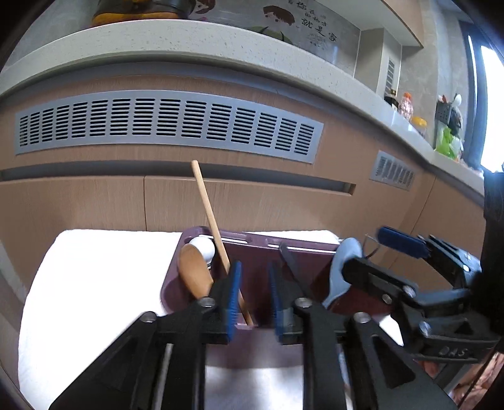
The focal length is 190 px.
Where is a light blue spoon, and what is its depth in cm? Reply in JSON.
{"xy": [337, 276], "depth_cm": 15.9}
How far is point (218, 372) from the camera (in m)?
0.14
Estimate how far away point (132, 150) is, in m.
0.23
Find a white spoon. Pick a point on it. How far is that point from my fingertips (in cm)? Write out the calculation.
Where the fingertips would meet: at (252, 263), depth ≈ 13.1 cm
White spoon: at (203, 246), depth ≈ 14.0 cm
Forward = object depth - fingertip depth = 14.0 - 13.1 = 0.9 cm
Right of the fingertips ≈ -3.6 cm
Down from the fingertips ≈ -1.0 cm
Straight-line distance = √(forward² + right² + down²) = √(0.9² + (-3.6)² + (-1.0)²) = 3.8 cm
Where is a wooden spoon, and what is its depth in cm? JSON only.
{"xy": [194, 271], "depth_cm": 11.5}
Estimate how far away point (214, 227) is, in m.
0.15
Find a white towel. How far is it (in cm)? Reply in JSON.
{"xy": [94, 284], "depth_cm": 17.3}
